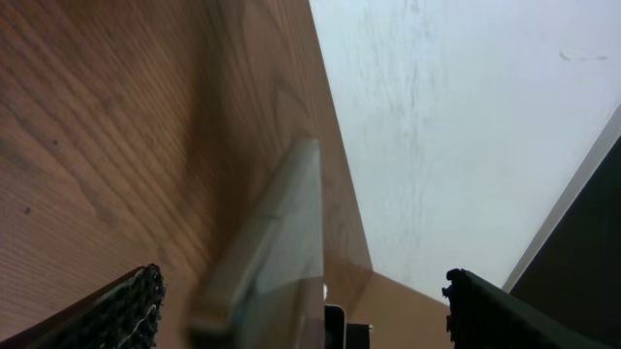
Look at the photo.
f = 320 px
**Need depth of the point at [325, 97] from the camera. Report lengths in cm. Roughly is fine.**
52

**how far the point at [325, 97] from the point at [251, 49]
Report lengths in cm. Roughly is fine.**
19

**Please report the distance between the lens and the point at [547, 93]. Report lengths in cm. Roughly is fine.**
35

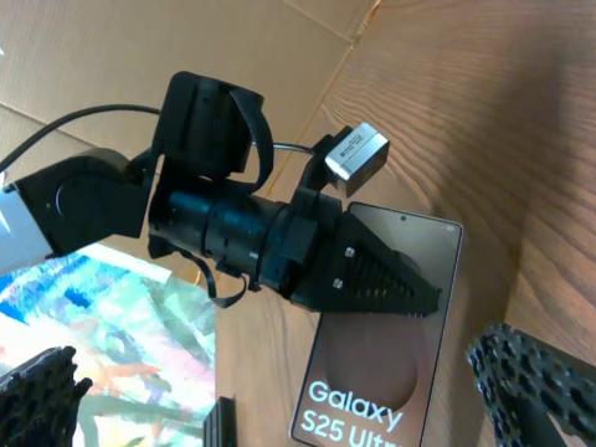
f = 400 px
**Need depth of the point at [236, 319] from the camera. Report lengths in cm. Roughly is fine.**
69

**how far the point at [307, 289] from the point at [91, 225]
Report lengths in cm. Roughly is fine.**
14

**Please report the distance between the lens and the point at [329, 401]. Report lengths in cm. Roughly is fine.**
26

